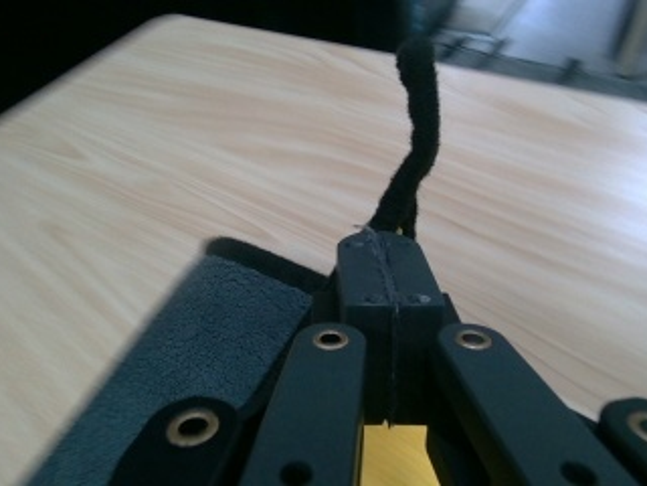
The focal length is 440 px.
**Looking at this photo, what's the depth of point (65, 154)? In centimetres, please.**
34.0 centimetres

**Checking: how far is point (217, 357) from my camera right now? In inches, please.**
8.2 inches

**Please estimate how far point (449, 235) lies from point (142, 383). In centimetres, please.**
16.5 centimetres

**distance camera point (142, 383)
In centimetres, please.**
20.6 centimetres

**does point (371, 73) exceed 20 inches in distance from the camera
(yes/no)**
no

